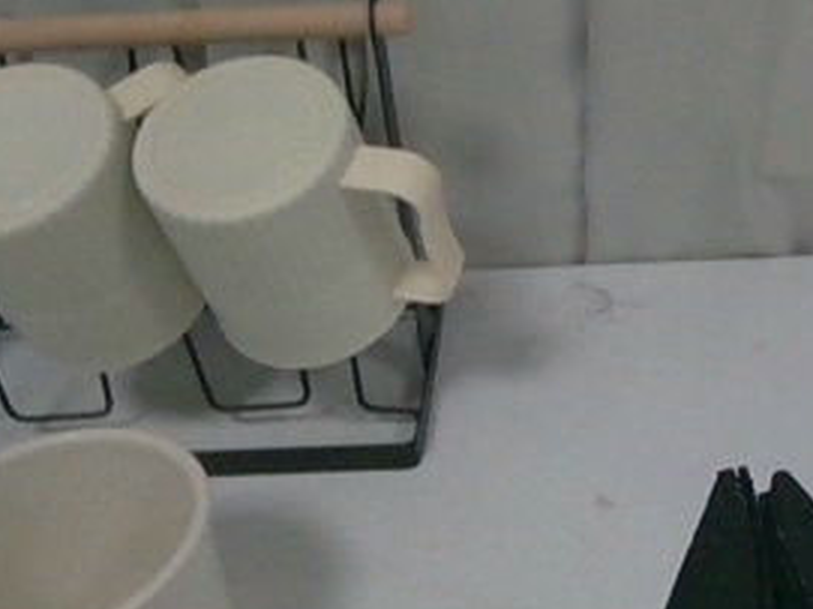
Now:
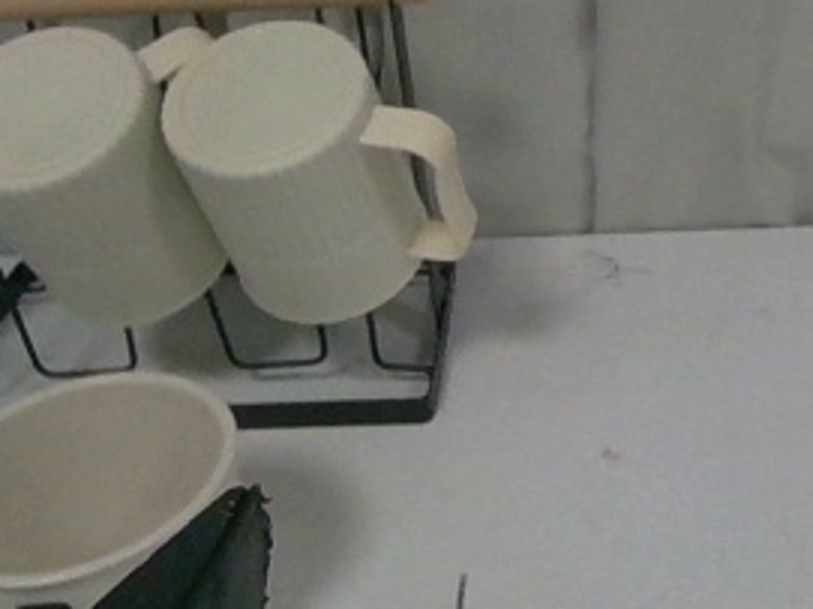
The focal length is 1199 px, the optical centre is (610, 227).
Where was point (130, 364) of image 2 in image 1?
[105, 409]
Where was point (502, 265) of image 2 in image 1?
[492, 299]
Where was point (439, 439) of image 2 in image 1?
[426, 486]
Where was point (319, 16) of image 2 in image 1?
[300, 49]
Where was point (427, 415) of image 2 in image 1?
[414, 460]
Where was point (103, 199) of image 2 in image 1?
[71, 245]
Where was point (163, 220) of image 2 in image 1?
[135, 264]
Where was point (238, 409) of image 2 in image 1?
[216, 459]
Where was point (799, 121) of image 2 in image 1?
[797, 150]
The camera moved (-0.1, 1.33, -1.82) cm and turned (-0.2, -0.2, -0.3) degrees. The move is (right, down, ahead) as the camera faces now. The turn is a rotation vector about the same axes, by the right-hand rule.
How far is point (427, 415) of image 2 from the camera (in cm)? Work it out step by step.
Same point in image 1: (414, 460)
Lens distortion: small
Without the rotation = (414, 460) rotated by (0.2, 0.2, 0.3) degrees = (417, 455)
Shift in y = 455 − 415 = 40 px
Pixels from centre = 455 − 227 = 228 px
Depth = (focal length × move down − pixels from centre × move ahead) ÷ shift = (1199 × 1.33 − 228 × (-1.82)) ÷ 40 = (1594.67 − (-414.96)) ÷ 40 = 2009.63 ÷ 40 = 50.2 cm
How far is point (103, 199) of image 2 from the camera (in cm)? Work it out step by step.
Same point in image 1: (71, 245)
Lens distortion: small
Without the rotation = (71, 245) rotated by (0.2, 0.2, 0.3) degrees = (76, 238)
Shift in y = 238 − 199 = 39 px
Pixels from centre = 238 − 227 = 11 px
Depth = (focal length × move down − pixels from centre × move ahead) ÷ shift = (1199 × 1.33 − 11 × (-1.82)) ÷ 39 = (1594.67 − (-20.02)) ÷ 39 = 1614.69 ÷ 39 = 41.4 cm
